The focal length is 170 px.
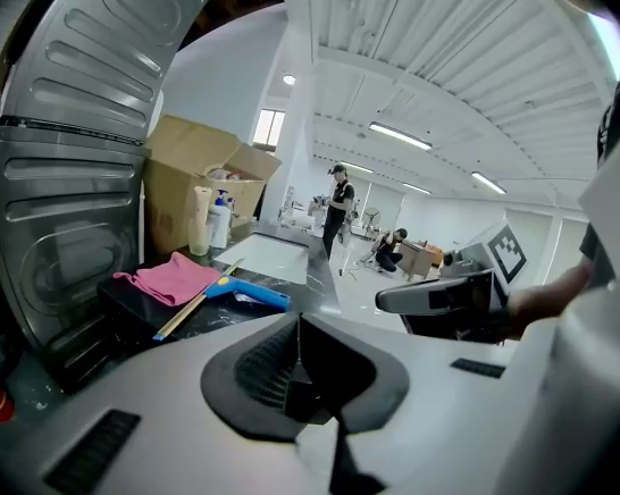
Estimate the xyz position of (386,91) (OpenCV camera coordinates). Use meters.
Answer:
(1.149, -2.168, 1.775)

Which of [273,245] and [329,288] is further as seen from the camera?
[273,245]

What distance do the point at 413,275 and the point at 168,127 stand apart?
4.31 m

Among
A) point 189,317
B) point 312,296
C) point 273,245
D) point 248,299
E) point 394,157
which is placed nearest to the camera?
point 189,317

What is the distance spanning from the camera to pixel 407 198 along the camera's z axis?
432.8 centimetres

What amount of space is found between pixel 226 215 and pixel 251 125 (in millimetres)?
960

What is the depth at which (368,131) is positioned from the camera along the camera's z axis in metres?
3.15

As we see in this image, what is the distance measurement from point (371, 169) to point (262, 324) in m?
4.82

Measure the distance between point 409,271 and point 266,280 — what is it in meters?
3.82

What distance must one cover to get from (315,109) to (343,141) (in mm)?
1191

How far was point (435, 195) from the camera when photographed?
434.5 cm

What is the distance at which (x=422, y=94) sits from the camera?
1407 millimetres

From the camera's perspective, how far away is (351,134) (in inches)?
132.34

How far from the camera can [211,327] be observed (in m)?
0.24

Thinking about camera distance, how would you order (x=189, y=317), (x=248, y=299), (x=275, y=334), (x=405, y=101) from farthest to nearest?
(x=405, y=101), (x=248, y=299), (x=189, y=317), (x=275, y=334)

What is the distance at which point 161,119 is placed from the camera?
1.604 ft

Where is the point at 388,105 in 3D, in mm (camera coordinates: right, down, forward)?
(1312, -2215, 2086)

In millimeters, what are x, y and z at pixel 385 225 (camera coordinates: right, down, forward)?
(2066, -578, 4493)

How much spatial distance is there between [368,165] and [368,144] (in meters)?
0.56

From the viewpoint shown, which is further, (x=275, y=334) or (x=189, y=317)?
(x=189, y=317)

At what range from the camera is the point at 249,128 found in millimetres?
1044

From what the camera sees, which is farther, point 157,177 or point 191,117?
point 191,117

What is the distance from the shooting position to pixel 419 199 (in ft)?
14.21
